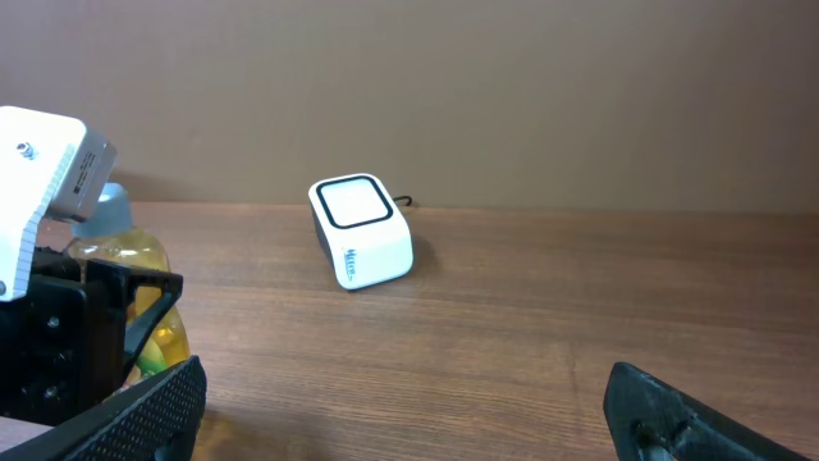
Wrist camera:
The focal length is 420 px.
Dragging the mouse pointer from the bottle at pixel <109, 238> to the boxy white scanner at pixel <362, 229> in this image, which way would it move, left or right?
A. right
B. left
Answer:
A
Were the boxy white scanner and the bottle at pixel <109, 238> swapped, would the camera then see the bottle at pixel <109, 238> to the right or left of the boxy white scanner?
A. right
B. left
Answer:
A
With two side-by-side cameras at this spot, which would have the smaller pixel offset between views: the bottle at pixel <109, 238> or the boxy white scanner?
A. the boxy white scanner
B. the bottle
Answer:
A
